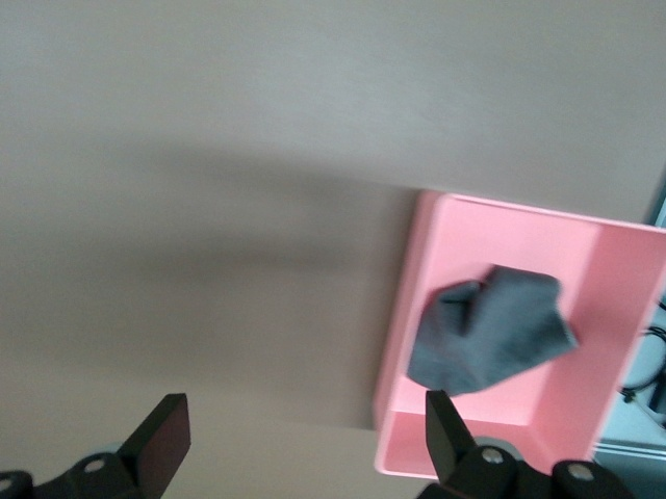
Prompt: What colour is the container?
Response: Pink

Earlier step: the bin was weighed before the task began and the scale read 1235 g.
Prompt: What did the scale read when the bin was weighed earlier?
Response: The scale read 1235 g.

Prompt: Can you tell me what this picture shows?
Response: A crumpled dark grey-blue cloth lies in a pink bin on a plain pale surface, with black gripper parts at the bottom edge and some dark cables at the right.

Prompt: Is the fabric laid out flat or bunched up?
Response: It is bunched up and crumpled.

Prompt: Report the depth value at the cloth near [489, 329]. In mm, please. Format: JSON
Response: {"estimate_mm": 481}

